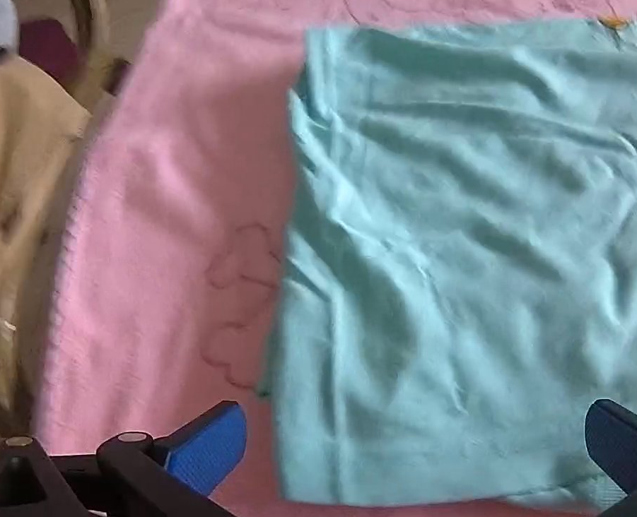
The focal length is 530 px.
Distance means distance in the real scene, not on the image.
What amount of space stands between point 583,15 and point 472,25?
3.46 inches

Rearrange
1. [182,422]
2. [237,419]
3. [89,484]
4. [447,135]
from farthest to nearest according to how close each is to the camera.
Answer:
[447,135], [182,422], [237,419], [89,484]

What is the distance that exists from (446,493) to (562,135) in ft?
0.545

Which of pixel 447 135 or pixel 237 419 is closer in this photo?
pixel 237 419

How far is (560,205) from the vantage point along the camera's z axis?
201 mm

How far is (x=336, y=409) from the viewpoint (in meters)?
0.173

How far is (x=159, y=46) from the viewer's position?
1.175 ft

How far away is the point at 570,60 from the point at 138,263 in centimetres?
24.3

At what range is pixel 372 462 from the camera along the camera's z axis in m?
0.164

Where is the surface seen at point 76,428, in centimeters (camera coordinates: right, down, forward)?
(-11.2, 7.3, 21.0)

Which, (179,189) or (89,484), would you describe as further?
(179,189)

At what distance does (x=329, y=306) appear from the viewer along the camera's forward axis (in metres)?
0.194

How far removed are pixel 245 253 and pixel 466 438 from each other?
126mm

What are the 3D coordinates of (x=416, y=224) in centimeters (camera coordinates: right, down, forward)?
(4.0, -1.4, 21.1)

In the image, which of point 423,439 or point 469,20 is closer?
point 423,439

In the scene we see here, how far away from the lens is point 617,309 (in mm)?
173

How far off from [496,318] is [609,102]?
13.6 cm

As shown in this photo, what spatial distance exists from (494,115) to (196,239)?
0.152 m

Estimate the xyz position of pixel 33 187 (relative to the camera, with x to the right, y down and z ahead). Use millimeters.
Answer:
(-156, -39, 252)

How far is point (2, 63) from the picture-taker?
10.91 inches

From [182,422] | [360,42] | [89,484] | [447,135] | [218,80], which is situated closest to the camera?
[89,484]

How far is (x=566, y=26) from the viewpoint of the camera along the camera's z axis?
0.851 ft

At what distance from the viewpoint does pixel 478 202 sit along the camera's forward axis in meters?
0.210
